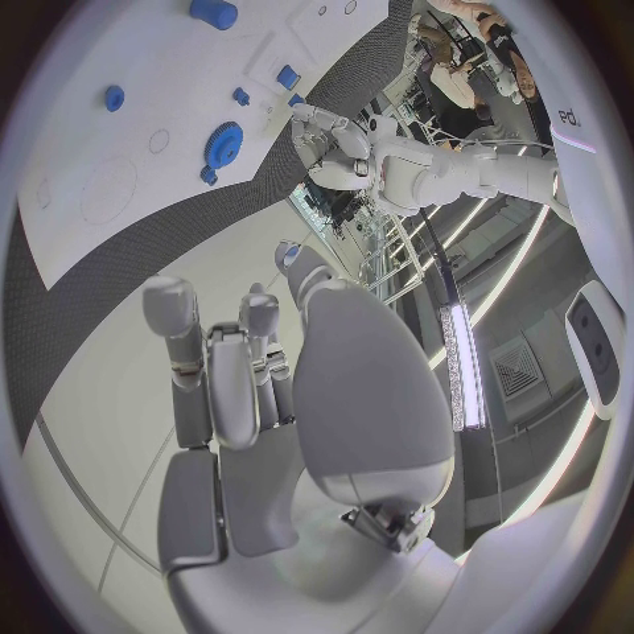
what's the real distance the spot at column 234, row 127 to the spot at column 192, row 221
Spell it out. one hundred eighty-one millimetres
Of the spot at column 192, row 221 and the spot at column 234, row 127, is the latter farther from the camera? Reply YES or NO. NO
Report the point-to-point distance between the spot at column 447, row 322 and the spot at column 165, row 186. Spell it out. eight hundred thirty millimetres
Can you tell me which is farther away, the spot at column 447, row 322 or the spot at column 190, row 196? the spot at column 447, row 322
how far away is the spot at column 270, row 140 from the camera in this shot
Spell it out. two hundred eighty-five millimetres
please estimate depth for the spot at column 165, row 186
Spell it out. one hundred sixty-two millimetres
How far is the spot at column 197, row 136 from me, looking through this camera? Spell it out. one hundred forty-six millimetres
